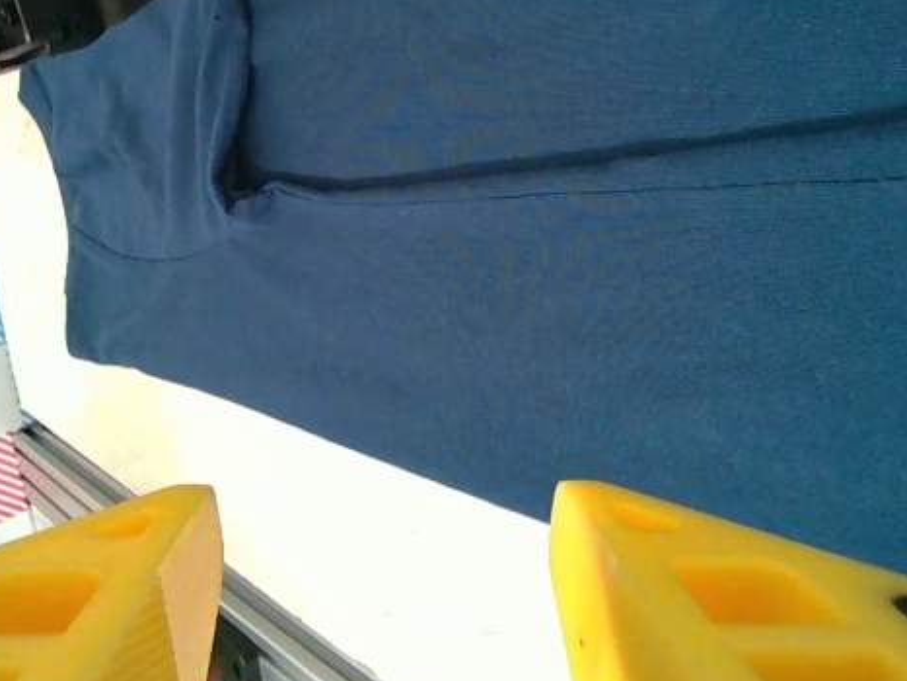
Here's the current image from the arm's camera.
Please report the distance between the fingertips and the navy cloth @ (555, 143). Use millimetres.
148
